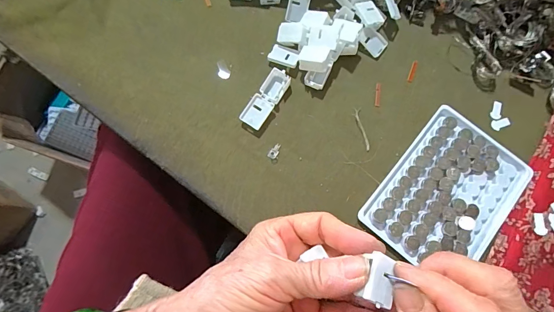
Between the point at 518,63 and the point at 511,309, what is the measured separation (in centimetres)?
24.4

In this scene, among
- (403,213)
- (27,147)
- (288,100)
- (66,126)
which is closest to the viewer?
(403,213)

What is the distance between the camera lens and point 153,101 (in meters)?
0.29

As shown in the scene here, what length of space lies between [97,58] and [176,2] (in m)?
0.09

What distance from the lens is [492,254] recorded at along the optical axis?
0.856 feet

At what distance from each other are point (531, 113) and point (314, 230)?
0.24m

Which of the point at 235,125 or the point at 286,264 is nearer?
the point at 286,264

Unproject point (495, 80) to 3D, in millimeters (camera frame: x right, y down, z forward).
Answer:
(203, -70, 307)

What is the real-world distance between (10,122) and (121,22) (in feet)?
2.01

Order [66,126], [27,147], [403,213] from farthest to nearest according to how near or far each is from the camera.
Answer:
[66,126] > [27,147] > [403,213]

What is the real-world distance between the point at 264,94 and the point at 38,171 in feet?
3.21

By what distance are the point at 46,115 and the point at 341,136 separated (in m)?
0.86

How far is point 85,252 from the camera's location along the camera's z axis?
32.1 cm

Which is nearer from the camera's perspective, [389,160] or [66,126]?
[389,160]

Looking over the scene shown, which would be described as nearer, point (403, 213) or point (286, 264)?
point (286, 264)

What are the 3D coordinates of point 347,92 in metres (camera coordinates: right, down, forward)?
(0.063, -0.057, 0.297)

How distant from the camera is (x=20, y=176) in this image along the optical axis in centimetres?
96.0

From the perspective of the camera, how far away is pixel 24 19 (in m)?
0.30

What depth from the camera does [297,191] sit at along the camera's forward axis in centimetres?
27.5

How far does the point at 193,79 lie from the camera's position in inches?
11.55

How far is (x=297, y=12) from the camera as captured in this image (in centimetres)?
30.7

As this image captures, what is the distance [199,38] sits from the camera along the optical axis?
0.30m

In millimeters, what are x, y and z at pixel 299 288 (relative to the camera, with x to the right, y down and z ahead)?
(12, 72, 181)
